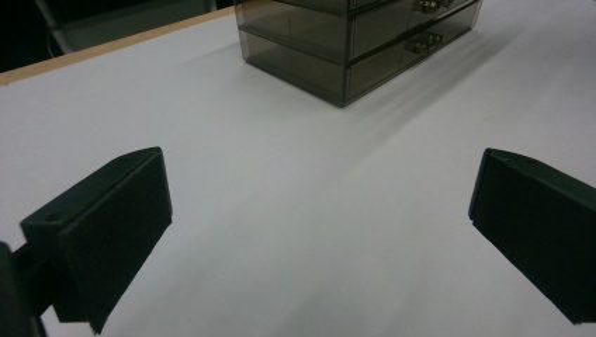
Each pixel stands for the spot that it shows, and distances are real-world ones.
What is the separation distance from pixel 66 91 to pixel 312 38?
0.24 m

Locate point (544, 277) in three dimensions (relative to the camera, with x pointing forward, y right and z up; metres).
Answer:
(0.060, 0.049, -0.022)

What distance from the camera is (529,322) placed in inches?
4.88

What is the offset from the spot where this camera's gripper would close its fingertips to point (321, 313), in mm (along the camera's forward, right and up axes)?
(23, 5, -67)

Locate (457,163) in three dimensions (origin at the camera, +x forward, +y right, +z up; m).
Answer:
(0.193, 0.101, 0.003)

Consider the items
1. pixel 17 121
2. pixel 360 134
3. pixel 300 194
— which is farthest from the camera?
pixel 17 121

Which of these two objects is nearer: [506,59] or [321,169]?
[321,169]

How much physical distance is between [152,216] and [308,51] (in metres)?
0.19

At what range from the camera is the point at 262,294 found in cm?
13.8

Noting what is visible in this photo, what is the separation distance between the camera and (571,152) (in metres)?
0.20

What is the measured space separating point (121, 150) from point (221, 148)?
0.07 metres

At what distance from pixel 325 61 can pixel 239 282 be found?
0.547 ft

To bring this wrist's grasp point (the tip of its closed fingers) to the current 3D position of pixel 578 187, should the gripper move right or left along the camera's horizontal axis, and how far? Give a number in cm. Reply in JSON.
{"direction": "right", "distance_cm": 5.0}

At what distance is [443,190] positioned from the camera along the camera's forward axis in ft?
0.58

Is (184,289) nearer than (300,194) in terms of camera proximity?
Yes

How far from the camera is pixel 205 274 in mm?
146

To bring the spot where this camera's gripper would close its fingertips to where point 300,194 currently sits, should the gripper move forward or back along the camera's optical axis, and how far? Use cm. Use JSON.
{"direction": "forward", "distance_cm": 7.4}

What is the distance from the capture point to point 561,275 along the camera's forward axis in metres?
0.06

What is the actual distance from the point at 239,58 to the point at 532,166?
1.012 feet

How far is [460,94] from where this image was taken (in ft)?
0.83

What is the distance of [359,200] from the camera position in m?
0.17

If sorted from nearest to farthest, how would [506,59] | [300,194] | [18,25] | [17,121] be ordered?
1. [300,194]
2. [17,121]
3. [506,59]
4. [18,25]

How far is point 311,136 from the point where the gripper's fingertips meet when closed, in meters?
0.11

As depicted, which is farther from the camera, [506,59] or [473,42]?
[473,42]

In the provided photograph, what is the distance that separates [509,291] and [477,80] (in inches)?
7.89

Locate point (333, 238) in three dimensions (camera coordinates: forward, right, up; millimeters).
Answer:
(158, 18, -36)

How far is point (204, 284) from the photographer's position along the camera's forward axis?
0.469 ft
